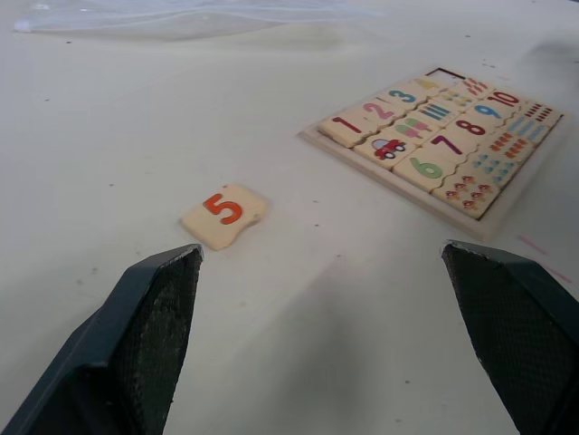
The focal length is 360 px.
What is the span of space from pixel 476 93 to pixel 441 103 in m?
0.047

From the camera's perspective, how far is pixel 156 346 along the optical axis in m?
0.069

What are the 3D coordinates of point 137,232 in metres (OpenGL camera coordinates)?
(-0.069, -0.006, -0.163)

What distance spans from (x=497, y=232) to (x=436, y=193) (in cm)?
3.7

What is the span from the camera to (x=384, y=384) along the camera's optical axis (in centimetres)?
12.4

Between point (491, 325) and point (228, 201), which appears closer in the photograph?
point (491, 325)

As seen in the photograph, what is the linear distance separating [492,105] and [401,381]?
252 millimetres

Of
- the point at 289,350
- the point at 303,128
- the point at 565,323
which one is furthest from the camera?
the point at 303,128

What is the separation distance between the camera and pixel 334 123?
0.764 feet

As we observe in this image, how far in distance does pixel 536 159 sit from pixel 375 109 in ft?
0.374

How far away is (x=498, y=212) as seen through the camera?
7.70 inches

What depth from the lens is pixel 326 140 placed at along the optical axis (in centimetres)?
22.9

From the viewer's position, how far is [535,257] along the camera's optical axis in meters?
0.177

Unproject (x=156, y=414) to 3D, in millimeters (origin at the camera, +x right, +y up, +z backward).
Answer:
(-25, -37, -67)

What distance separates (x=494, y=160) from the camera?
227 mm

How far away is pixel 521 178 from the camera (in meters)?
0.220

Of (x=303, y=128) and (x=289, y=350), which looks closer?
(x=289, y=350)

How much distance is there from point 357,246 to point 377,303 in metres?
0.031

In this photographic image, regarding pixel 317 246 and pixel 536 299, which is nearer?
pixel 536 299

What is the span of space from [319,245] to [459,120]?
167 millimetres

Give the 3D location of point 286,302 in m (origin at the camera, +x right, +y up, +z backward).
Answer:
(-0.001, -0.034, -0.145)

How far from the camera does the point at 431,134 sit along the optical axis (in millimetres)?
241

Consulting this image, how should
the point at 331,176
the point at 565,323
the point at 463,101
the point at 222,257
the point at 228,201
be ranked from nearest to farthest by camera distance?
the point at 565,323 → the point at 222,257 → the point at 228,201 → the point at 331,176 → the point at 463,101
